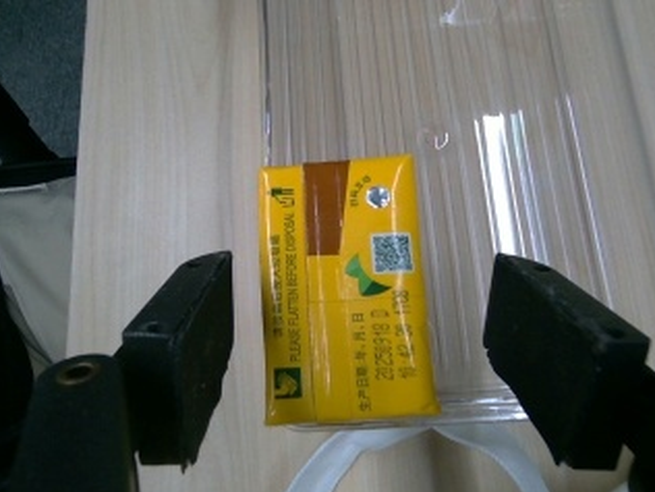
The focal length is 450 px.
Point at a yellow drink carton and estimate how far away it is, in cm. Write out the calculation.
Pixel: (349, 289)
Endpoints: (329, 162), (354, 423)
Span in the image = sqrt((354 - 329)^2 + (423 - 162)^2) = 262 px
True span ≈ 6.2 cm
Distance from the camera = focal length * true span / span in the image = 450 * 6.2 / 262 = 10.6 cm
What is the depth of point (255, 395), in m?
0.210
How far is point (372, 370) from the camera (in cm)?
10.2
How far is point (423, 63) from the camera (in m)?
0.251
